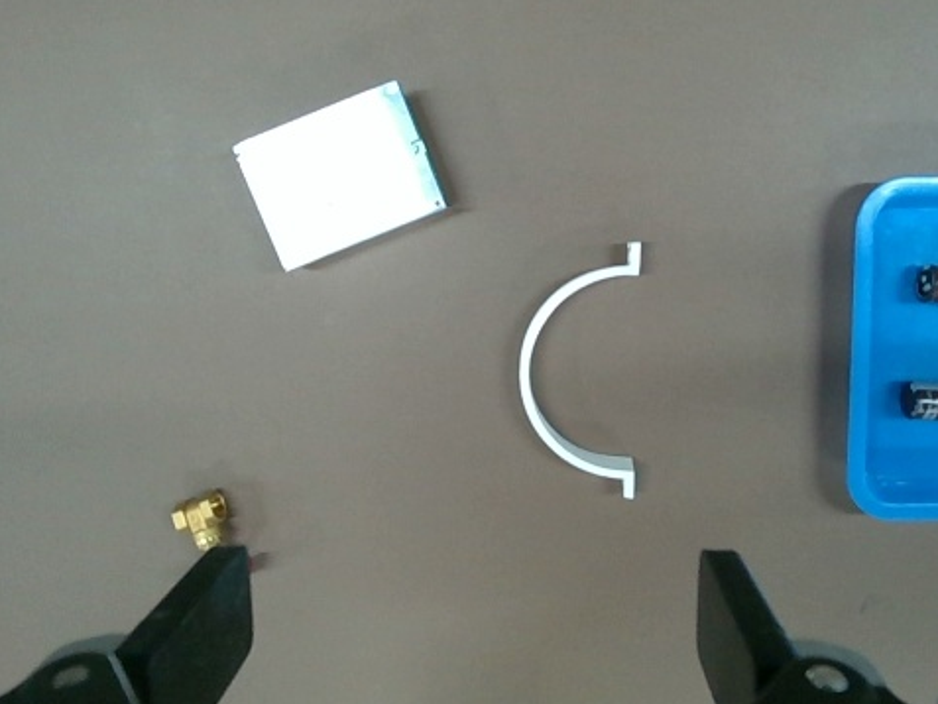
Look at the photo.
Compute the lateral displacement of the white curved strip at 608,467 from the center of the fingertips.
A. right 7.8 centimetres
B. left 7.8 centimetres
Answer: A
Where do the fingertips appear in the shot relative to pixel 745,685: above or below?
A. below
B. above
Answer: B
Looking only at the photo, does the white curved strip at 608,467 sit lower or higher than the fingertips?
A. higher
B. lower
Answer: A
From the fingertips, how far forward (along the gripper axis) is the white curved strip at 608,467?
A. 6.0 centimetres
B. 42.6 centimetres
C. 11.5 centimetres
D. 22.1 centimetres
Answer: B
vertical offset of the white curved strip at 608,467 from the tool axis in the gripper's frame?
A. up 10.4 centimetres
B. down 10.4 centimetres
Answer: B
